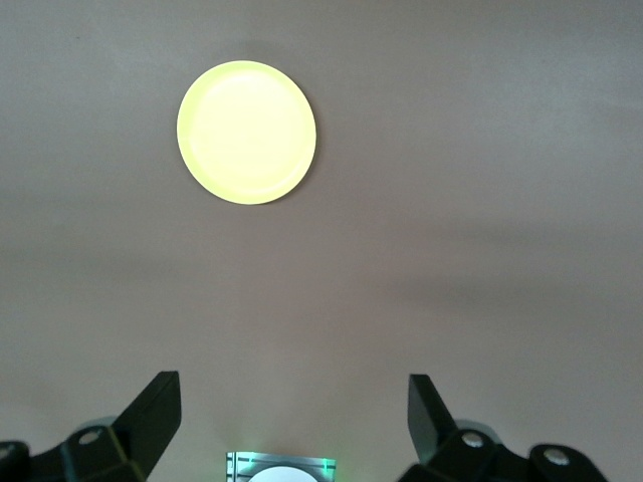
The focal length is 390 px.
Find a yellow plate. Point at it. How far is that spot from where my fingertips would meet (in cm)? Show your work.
Where the fingertips would meet: pixel (298, 384), depth: about 16.4 cm
Yellow plate: pixel (246, 135), depth: about 52.8 cm
Ahead = object depth - fingertip depth = 52.8 - 16.4 = 36.4 cm
Right of the fingertips: about -9.4 cm
Down from the fingertips: about -20.6 cm
Total distance = sqrt(ahead^2 + right^2 + down^2) = sqrt(36.4^2 + (-9.4)^2 + (-20.6)^2) = 42.9 cm
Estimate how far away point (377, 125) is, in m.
0.53
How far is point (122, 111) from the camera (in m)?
0.53
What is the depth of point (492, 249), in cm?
57.1
